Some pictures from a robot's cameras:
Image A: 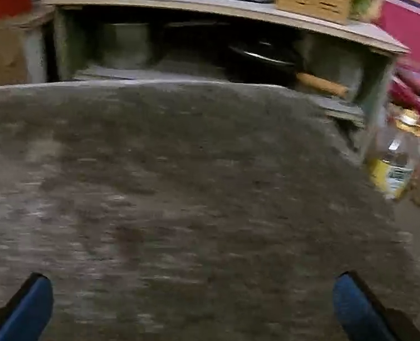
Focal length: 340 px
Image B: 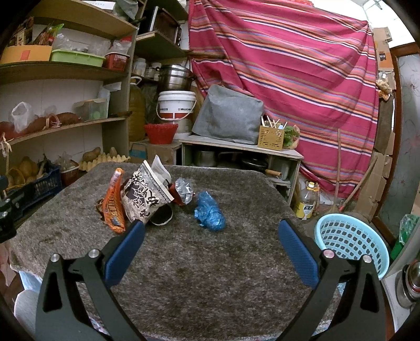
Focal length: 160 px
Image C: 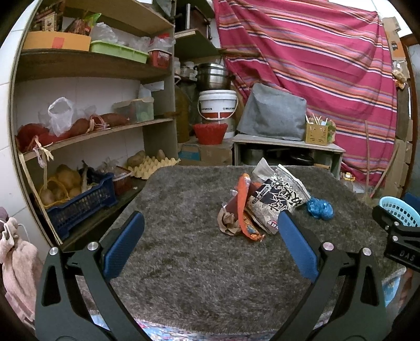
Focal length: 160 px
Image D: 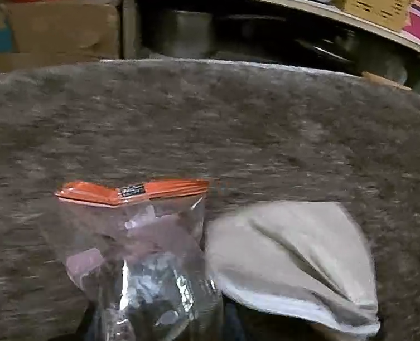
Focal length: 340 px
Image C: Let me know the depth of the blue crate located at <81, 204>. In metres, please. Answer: Maybe 0.411m.
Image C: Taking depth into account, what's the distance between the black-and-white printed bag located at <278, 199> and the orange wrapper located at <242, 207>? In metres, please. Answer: Somewhere around 0.072m.
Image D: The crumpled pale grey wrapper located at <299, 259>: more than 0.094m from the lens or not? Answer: Yep
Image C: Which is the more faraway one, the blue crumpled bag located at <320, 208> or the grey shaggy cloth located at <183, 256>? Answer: I'd go with the blue crumpled bag.
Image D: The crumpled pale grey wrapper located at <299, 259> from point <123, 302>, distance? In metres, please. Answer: 0.069m or so.
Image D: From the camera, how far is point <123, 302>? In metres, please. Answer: The camera is 0.101m from point <123, 302>.
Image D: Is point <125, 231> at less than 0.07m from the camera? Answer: Nope
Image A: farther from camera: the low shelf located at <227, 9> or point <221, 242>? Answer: It would be the low shelf located at <227, 9>.
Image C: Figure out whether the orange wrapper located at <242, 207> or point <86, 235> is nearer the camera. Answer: The orange wrapper located at <242, 207> is nearer.
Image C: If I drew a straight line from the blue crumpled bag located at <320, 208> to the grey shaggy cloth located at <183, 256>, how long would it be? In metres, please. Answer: Approximately 0.315m.
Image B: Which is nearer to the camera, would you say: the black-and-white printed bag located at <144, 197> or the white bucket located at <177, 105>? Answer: It's the black-and-white printed bag.
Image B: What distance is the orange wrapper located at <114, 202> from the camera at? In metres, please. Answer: Somewhere near 0.295m.
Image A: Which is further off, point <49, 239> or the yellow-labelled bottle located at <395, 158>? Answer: The yellow-labelled bottle located at <395, 158> is farther.
